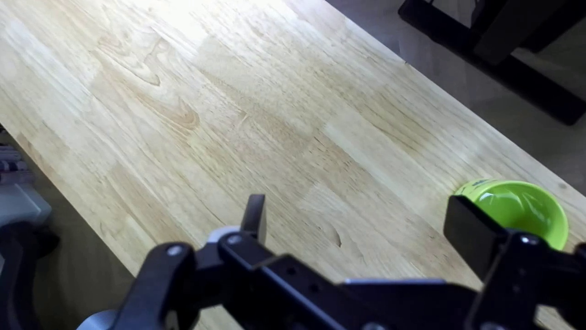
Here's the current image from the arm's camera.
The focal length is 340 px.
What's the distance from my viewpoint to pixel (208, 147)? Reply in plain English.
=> The camera sees pixel (208, 147) at a depth of 509 millimetres.
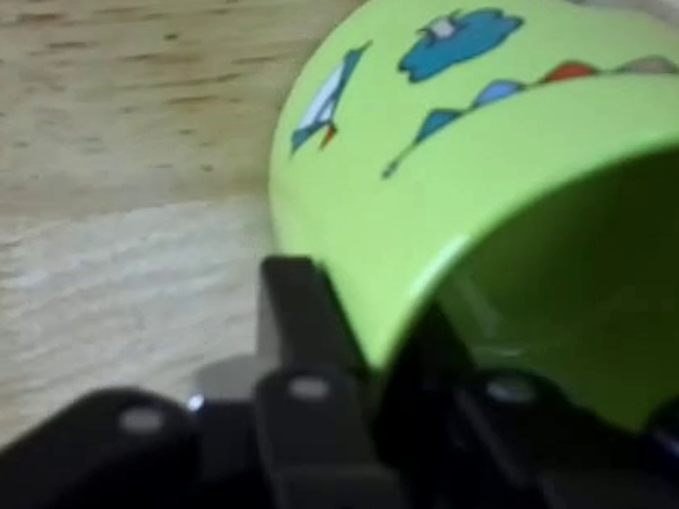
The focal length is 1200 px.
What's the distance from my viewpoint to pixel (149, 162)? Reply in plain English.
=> The camera sees pixel (149, 162) at a depth of 227 millimetres.
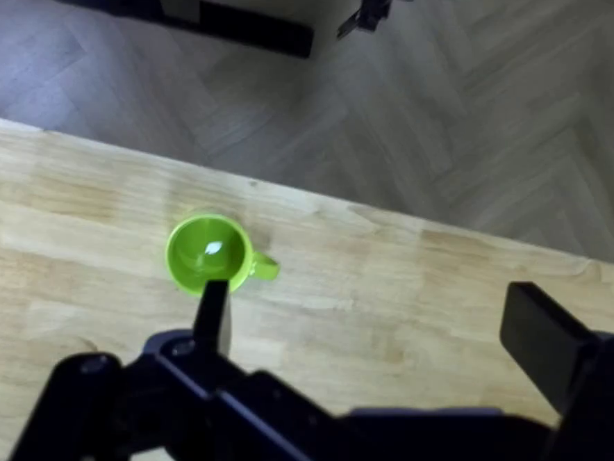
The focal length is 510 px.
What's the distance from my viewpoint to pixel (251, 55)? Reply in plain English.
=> The camera sees pixel (251, 55) at a depth of 1230 millimetres.
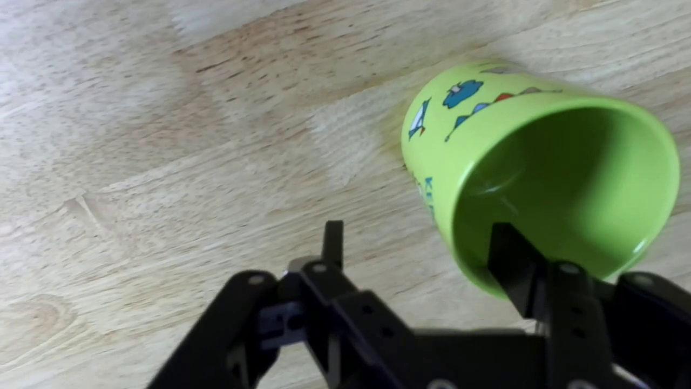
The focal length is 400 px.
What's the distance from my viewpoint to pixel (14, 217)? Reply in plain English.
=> The camera sees pixel (14, 217) at a depth of 234 millimetres.
